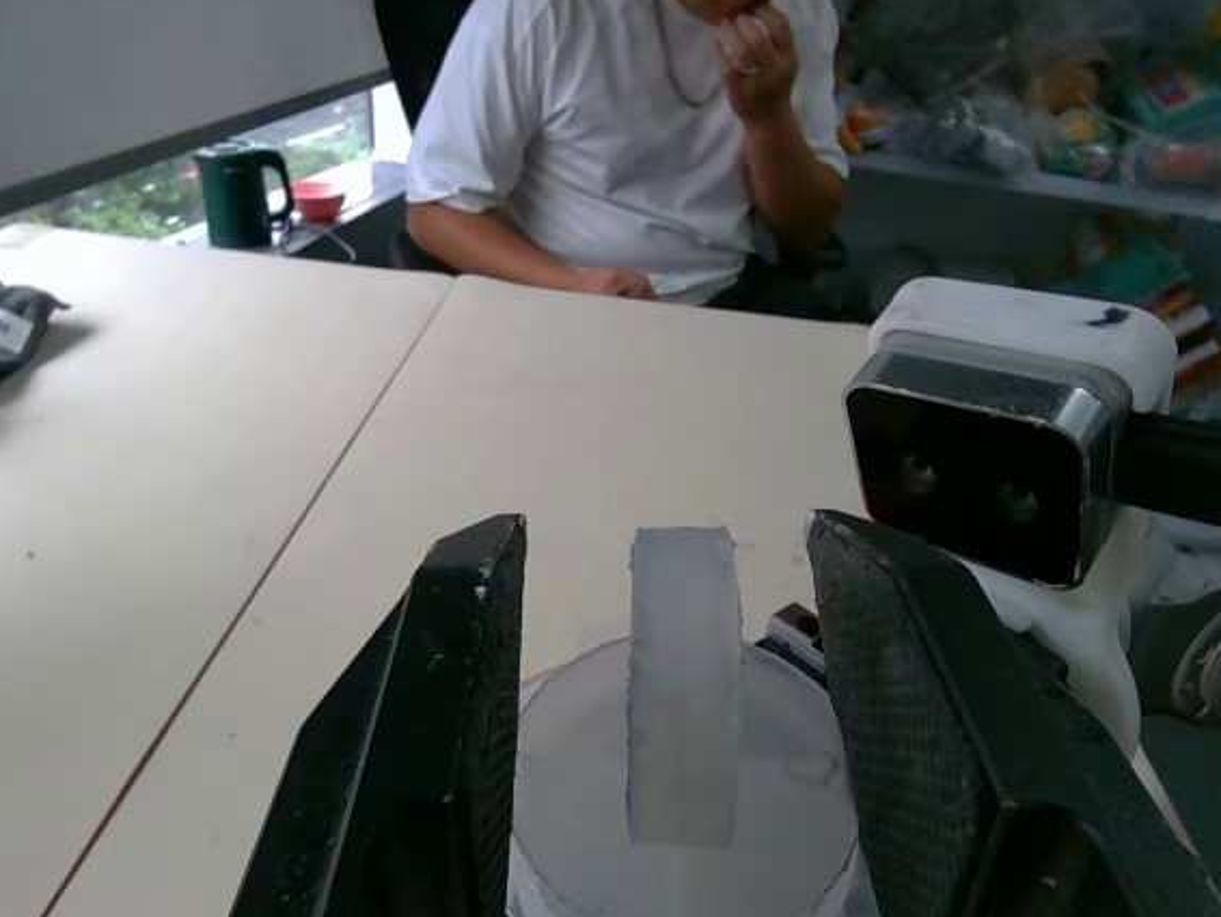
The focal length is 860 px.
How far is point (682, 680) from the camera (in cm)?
8.8
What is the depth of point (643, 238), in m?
1.018
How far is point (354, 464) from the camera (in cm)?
46.5
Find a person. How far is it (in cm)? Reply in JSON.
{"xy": [628, 119], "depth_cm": 95.4}
